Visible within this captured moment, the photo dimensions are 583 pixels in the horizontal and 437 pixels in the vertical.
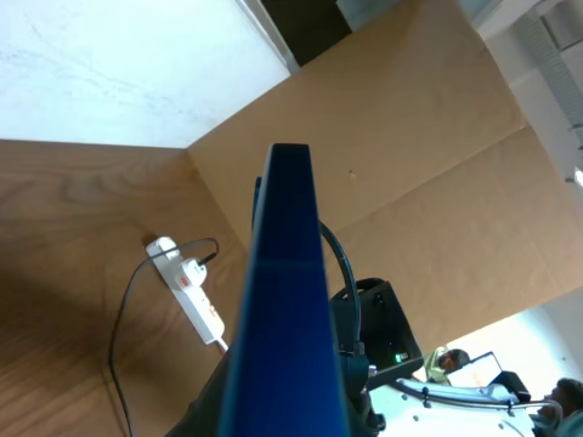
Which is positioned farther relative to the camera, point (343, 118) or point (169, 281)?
point (343, 118)

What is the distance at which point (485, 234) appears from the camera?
995 mm

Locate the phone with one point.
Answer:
[282, 302]

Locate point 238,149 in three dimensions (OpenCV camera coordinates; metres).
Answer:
(-0.144, -0.185, 1.065)

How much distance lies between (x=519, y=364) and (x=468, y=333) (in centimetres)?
324.4

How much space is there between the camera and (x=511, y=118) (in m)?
0.934

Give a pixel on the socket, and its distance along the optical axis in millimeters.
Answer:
[196, 291], 708 millimeters

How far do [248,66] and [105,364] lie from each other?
595 millimetres

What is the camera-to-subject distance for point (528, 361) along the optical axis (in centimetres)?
363.1

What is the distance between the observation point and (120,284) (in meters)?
0.579

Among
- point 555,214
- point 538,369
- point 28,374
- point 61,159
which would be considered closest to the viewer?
point 28,374

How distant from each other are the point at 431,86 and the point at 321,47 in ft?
0.951

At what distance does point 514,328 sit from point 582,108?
1.924 m

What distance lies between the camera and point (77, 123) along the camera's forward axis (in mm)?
595

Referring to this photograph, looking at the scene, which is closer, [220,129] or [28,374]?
[28,374]

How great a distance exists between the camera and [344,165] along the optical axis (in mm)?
1022

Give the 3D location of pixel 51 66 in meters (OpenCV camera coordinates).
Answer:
(-0.270, -0.171, 0.431)

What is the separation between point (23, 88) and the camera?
43.9cm

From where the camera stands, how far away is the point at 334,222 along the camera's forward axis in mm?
1054
